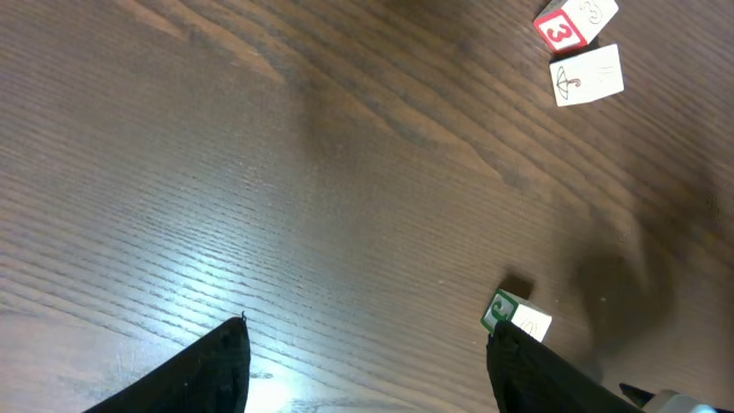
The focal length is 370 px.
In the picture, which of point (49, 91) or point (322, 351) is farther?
point (322, 351)

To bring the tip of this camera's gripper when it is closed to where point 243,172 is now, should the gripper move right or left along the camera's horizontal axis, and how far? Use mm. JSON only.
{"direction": "left", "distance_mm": 77}

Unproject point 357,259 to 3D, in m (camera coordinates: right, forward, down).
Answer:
(-0.009, 0.253, 0.036)

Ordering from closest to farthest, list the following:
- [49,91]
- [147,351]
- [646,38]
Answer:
[49,91]
[147,351]
[646,38]

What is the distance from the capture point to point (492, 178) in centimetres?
26.6

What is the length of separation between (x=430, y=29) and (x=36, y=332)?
12.00 inches

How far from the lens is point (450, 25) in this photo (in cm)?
24.4

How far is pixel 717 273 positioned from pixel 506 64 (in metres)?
0.271

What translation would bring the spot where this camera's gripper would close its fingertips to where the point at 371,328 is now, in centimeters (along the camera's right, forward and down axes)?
(0.2, 16.7, 5.2)

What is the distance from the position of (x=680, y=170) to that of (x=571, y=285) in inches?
5.15

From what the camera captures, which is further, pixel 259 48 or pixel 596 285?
pixel 596 285

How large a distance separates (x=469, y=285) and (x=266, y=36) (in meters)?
0.215

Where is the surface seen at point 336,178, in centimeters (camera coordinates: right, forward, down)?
(-2.2, 24.3, -1.9)

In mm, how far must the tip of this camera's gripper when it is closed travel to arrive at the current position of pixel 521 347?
37

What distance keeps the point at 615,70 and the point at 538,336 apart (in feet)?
0.602

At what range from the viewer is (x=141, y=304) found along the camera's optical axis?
22.8cm

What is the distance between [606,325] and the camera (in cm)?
30.6

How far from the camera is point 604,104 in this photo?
27.6cm

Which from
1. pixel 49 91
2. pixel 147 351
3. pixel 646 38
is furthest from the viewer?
pixel 646 38

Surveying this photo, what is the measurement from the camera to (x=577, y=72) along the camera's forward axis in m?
0.242

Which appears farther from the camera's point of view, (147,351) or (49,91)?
(147,351)

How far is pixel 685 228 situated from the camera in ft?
1.015

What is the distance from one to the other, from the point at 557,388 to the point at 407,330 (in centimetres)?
21.4

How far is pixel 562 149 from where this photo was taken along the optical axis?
274 mm

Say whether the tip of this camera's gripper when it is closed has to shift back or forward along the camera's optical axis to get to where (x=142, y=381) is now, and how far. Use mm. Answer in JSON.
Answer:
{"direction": "back", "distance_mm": 33}

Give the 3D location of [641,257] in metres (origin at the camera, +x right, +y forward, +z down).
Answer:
(0.224, 0.304, 0.041)

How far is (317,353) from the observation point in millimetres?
257
